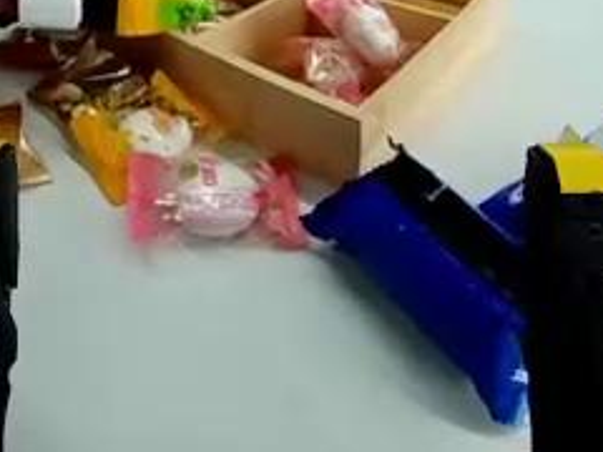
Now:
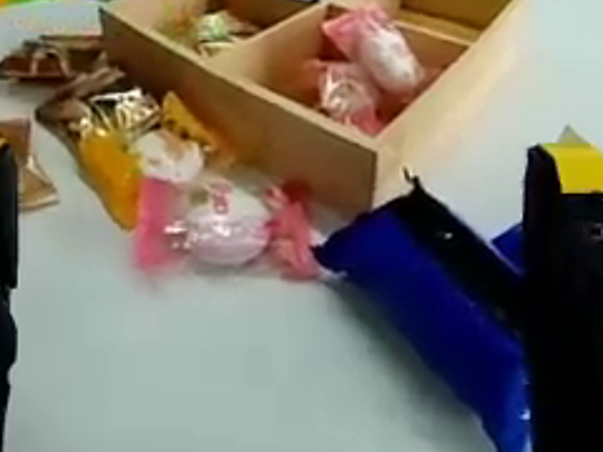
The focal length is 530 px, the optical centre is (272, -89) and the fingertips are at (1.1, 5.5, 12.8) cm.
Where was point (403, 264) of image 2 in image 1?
[391, 230]
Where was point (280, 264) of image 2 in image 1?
[269, 235]
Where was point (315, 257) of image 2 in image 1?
[304, 226]
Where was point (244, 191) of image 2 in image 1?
[233, 164]
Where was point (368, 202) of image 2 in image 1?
[354, 170]
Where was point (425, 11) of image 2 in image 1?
out of view
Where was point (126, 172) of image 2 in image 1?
[117, 148]
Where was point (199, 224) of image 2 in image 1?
[190, 196]
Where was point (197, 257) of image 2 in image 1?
[187, 229]
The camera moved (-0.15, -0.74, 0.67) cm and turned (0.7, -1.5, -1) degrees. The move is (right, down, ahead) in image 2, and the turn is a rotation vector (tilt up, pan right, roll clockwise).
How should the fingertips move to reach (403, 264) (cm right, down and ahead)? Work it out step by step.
Match in image 1: (391, 230)
Lens distortion: too large to triangulate
Depth by eye ≈ 13.9 cm
Right of the camera ≈ 4.2 cm
Down from the camera ≈ 11.4 cm
From the fingertips = (right, down, depth) - fingertips = (4.2, 11.4, 13.9) - (1.1, 5.5, 12.8) = (3.1, 5.9, 1.1) cm
Between the fingers? no
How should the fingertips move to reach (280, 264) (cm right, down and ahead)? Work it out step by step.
Match in image 1: (269, 235)
Lens distortion: too large to triangulate
Depth by eye ≈ 17.7 cm
Right of the camera ≈ 0.3 cm
Down from the camera ≈ 14.1 cm
From the fingertips = (right, down, depth) - fingertips = (0.3, 14.1, 17.7) - (1.1, 5.5, 12.8) = (-0.8, 8.6, 4.9) cm
Between the fingers? no
